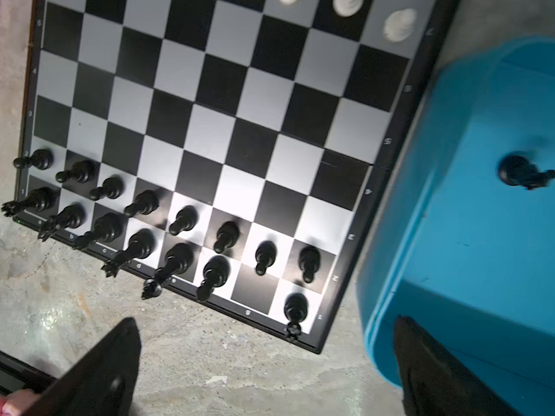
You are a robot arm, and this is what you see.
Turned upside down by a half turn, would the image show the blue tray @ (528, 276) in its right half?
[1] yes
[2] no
[2]
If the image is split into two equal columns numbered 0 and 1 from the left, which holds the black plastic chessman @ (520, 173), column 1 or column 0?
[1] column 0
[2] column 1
[2]
